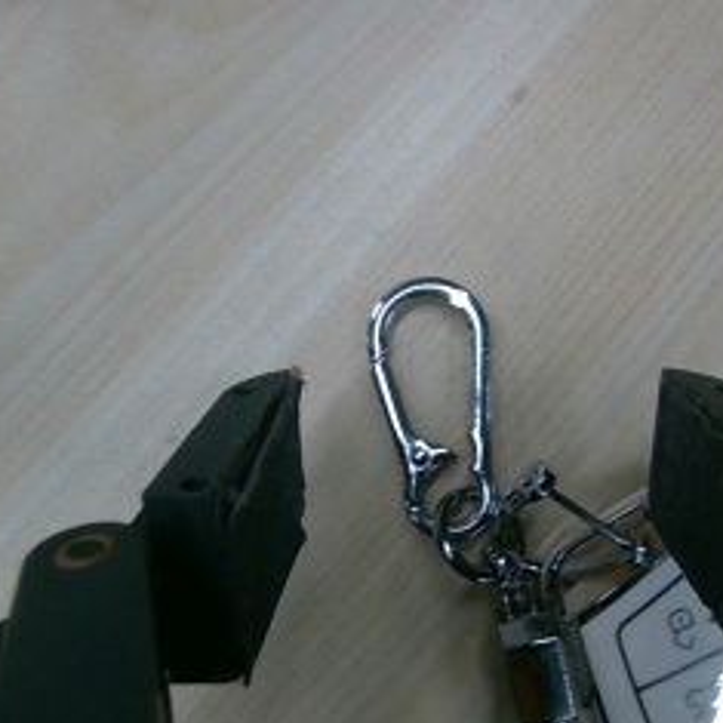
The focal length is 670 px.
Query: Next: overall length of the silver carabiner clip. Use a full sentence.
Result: A ruler laid along the silver carabiner clip would read about 2 inches.
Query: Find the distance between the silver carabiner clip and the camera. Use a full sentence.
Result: The depth of the silver carabiner clip is 5 inches.
